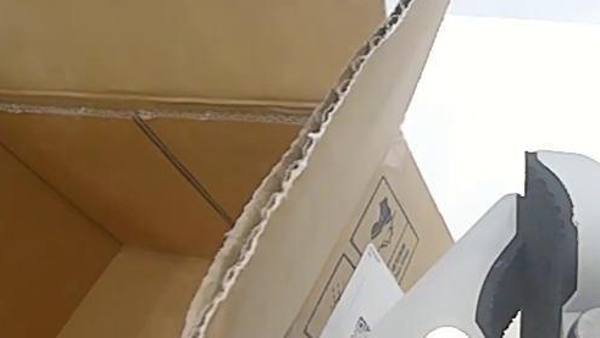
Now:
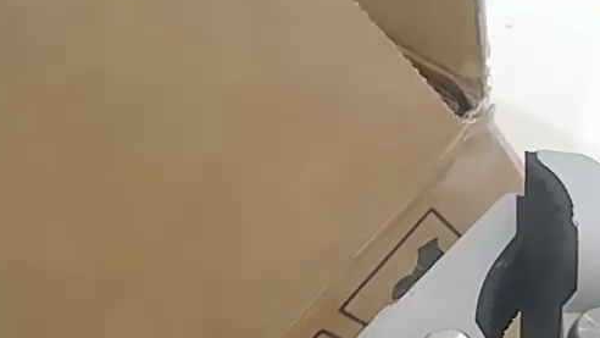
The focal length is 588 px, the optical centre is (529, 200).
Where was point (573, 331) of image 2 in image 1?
on the gripper
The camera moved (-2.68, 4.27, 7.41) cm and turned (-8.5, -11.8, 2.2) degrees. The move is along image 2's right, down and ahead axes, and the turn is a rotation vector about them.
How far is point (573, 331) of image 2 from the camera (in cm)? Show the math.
In image 1: it moves with the camera, so can't triangulate
Depth by eye ≈ 8.6 cm
